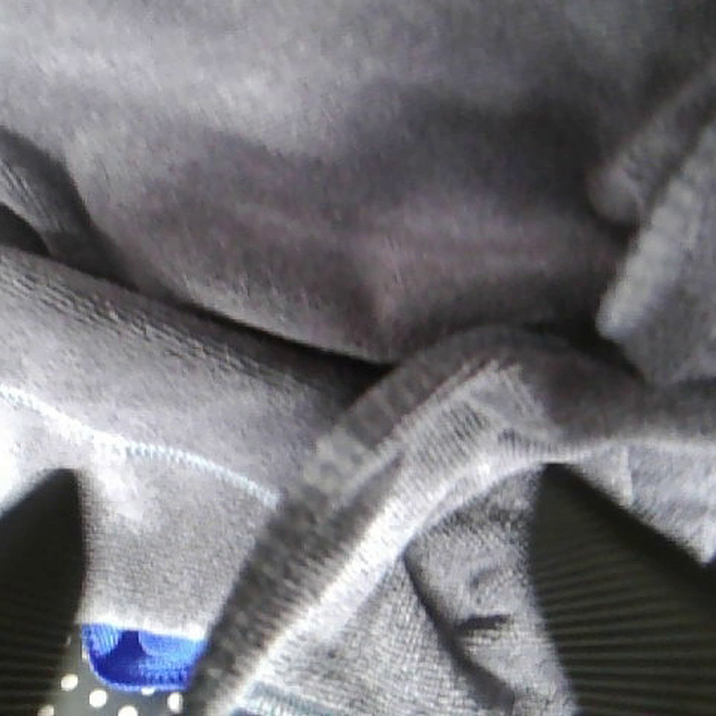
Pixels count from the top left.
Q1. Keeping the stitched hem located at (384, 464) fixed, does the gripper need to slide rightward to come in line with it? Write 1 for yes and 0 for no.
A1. 1

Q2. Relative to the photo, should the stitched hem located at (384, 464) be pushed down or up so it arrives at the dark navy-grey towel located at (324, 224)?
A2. up

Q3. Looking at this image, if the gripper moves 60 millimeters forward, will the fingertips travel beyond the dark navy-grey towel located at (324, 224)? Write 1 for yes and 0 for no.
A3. 1

